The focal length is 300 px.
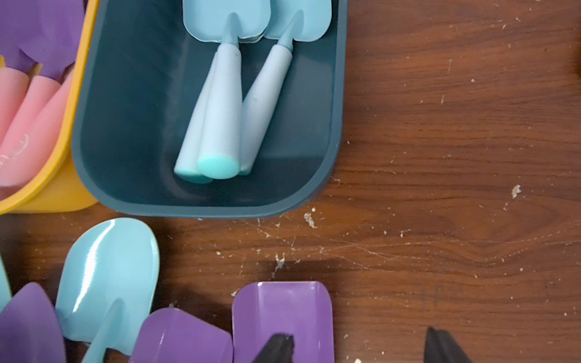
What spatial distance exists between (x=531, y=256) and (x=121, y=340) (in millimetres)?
307

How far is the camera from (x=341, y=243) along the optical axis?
231 millimetres

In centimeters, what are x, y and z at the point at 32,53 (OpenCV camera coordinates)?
(-21.3, -10.2, 30.2)

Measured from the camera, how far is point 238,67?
0.804ft

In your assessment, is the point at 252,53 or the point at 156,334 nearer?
the point at 156,334

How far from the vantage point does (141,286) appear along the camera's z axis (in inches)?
9.81

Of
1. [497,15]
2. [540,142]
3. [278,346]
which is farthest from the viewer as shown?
[497,15]

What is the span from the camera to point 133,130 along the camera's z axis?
245mm

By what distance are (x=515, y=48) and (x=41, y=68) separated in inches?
16.51

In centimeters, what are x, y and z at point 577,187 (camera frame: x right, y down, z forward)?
(22.4, 0.4, 20.0)

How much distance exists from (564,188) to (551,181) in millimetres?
11

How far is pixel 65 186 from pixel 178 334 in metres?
0.118

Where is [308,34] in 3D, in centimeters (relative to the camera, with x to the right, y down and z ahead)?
(1.7, -11.6, 25.5)

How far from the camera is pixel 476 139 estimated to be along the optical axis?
0.225 metres

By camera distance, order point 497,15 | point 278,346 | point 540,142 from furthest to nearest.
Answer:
point 497,15
point 540,142
point 278,346

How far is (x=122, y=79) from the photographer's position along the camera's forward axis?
0.238 metres

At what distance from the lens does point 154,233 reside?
0.266m

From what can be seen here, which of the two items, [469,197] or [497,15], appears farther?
[497,15]

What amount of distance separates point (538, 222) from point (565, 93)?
0.355 feet

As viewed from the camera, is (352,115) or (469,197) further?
(352,115)

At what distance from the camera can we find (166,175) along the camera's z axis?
26.1 cm

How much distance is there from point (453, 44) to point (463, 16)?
0.029 m

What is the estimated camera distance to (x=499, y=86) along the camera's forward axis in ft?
0.753
